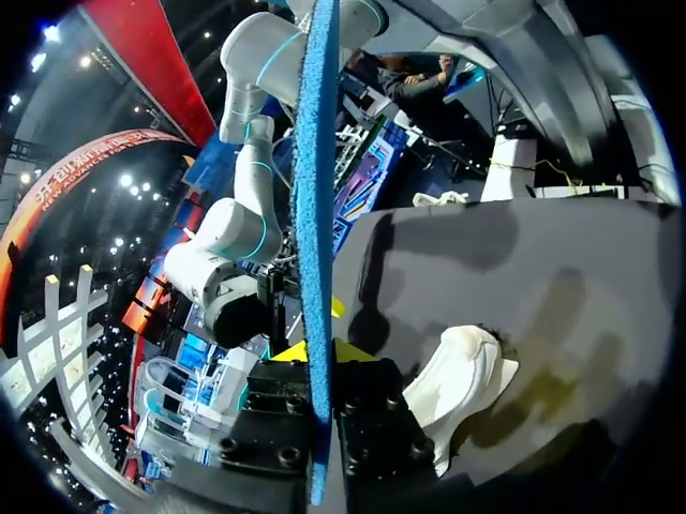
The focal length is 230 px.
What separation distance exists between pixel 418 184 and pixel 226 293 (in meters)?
2.33

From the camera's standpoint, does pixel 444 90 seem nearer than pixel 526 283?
No

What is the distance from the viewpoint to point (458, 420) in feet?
0.55

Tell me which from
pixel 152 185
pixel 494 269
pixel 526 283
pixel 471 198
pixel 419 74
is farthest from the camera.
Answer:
pixel 152 185

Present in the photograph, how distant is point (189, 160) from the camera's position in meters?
4.53

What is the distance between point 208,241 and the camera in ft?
1.23

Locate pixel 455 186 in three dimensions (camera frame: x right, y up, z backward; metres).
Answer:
(1.005, 0.586, -1.660)

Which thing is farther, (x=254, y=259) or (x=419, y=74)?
(x=419, y=74)

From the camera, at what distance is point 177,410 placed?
3388mm

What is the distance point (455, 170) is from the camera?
5.513 ft

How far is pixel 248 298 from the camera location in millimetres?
260

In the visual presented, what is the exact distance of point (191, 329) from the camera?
5054 mm

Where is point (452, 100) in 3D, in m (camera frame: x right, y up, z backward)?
(0.568, 0.757, -0.795)

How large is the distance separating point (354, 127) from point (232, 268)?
2.62 meters

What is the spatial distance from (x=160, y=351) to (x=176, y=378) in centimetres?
135.6

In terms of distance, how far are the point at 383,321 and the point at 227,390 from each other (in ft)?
16.68

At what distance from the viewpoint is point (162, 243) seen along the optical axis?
4.83m

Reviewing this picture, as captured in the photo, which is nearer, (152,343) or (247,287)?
(247,287)

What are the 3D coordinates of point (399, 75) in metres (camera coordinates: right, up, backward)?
(0.368, 1.047, -0.964)

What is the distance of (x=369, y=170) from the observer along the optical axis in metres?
2.33

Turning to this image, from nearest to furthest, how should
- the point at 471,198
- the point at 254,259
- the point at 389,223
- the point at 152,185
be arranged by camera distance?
the point at 254,259, the point at 389,223, the point at 471,198, the point at 152,185

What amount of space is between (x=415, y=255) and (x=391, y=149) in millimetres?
2210

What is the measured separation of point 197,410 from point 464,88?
6228 mm
